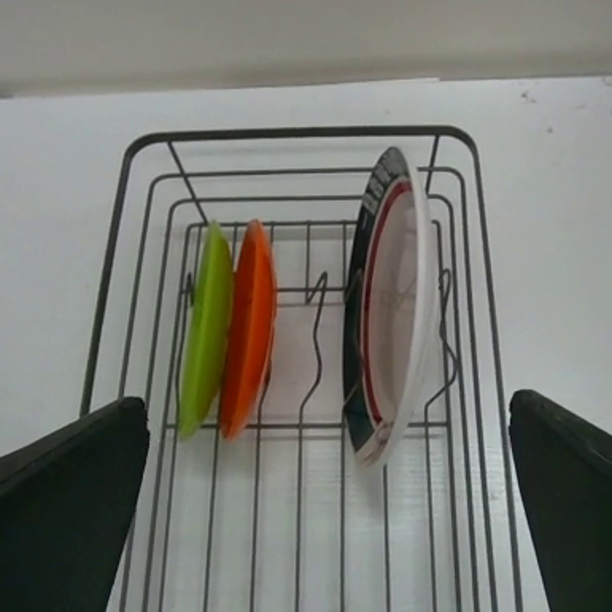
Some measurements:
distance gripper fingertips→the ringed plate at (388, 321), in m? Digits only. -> 0.294
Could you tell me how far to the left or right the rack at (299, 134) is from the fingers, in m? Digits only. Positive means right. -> -0.029
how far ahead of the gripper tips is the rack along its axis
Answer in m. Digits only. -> 0.307
